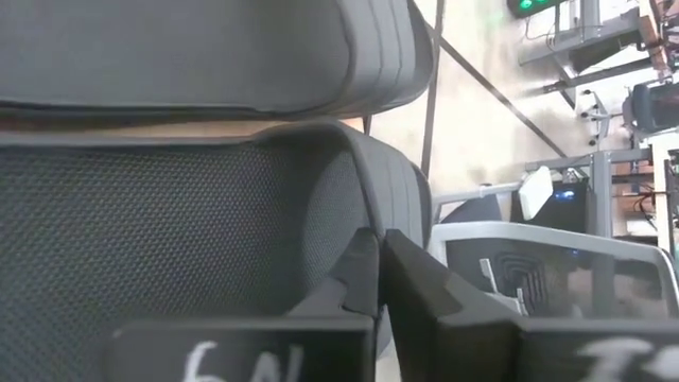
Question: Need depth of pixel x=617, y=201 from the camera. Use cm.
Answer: 270.8 centimetres

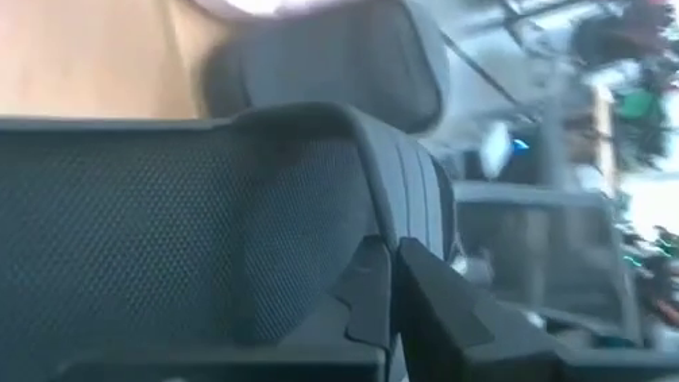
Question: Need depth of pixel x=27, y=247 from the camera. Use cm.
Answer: 9.3 centimetres

